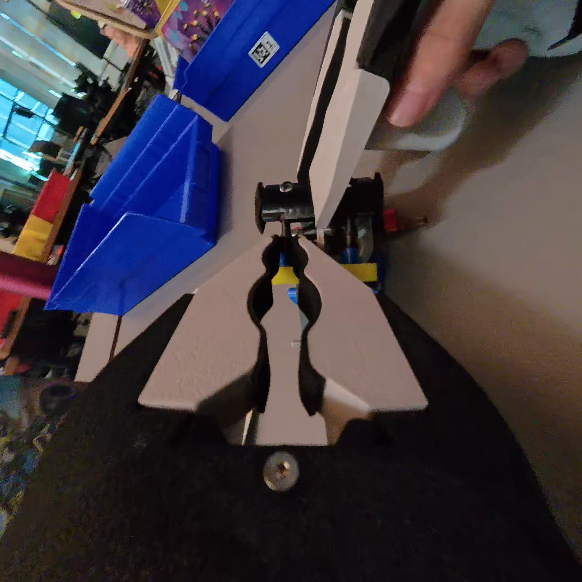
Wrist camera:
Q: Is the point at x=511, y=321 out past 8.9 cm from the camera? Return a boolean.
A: true
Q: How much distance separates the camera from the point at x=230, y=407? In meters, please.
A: 0.070 m
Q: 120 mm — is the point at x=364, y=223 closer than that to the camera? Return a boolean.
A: false
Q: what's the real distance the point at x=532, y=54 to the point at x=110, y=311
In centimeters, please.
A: 54.6 cm
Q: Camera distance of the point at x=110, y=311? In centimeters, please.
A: 46.8 cm
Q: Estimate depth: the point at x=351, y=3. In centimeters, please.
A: 13.5 cm
